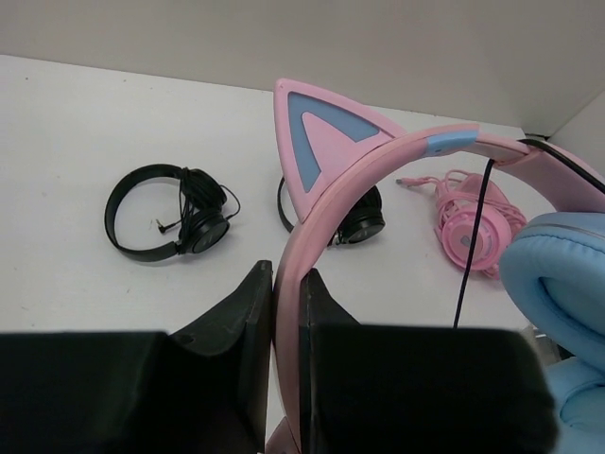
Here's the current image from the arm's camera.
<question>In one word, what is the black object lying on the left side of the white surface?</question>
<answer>Headphones</answer>
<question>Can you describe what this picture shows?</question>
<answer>A dark gripper is at a pink and light blue cat-ear headset, with black headphones and a pink item with a bundled cord lying on a white surface behind it.</answer>
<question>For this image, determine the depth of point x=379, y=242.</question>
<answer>approximately 612 mm</answer>
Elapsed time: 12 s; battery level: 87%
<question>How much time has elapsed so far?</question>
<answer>12 seconds have elapsed.</answer>
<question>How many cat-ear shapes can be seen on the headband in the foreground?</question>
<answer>Just one</answer>
